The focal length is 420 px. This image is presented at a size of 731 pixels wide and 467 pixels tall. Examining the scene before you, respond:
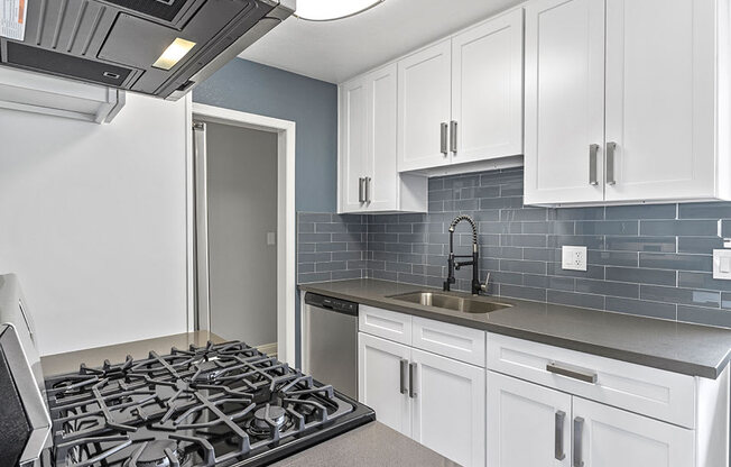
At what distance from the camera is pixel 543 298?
2.29 metres

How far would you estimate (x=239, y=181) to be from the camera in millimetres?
4289

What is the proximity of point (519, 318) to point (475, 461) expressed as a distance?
677 mm

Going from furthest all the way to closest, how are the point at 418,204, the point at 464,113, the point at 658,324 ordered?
the point at 418,204
the point at 464,113
the point at 658,324

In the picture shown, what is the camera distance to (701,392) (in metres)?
1.31

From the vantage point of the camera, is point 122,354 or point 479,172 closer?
point 122,354

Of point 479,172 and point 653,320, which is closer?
point 653,320

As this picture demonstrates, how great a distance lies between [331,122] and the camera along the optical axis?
3.21 meters

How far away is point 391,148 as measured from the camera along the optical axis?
2768mm

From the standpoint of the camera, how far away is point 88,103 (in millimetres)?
1395

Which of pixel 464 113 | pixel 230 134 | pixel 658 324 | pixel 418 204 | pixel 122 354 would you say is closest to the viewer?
pixel 122 354

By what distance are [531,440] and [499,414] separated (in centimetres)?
16

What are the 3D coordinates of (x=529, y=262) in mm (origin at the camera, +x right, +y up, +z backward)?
(915, -159, -2359)

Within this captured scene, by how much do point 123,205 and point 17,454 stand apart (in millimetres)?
1316

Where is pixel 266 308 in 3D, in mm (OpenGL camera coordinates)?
(-1042, -783, -4449)

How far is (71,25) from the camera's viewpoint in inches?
32.3

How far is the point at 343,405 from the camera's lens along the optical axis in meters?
0.93

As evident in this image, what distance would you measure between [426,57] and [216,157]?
2.45 metres

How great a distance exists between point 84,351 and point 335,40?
202cm

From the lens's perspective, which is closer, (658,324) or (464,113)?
(658,324)

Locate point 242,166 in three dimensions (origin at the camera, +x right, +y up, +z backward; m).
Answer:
(-1.25, 0.68, -4.30)

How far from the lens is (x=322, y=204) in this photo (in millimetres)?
3170

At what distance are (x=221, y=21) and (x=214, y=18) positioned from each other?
0.05ft
